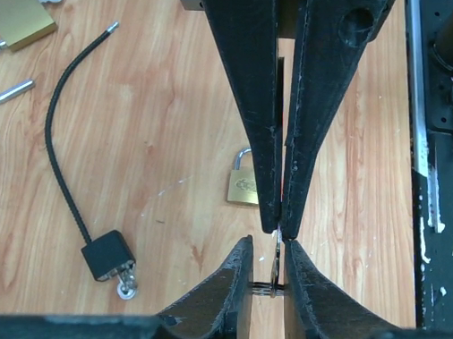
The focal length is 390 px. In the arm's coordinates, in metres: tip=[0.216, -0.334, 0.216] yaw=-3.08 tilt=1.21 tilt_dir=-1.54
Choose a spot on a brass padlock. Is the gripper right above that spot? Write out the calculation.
Brass padlock: at (243, 193)
Spot straight below the gripper: (252, 293)
Offset right in the picture ≈ -0.011 m
Offset up in the picture ≈ 0.091 m
Picture right, in the arm's axes = (cos(yaw), sin(yaw)) = (cos(-3.08), sin(-3.08)) = (-0.998, -0.062)
Picture up, in the arm's axes = (-sin(yaw), cos(yaw)) = (0.062, -0.998)
Move = offset right × picture right + offset up × picture up = -0.011 × (-0.998, -0.062) + 0.091 × (0.062, -0.998) = (0.017, -0.090) m
Target = tip + move = (0.216, -0.334) + (0.017, -0.090) = (0.233, -0.424) m
Distance to move = √(0.017² + (-0.090)²) = 0.092 m
Lined up (within 0.02 m)? 0.092 ≥ 0.02, so no
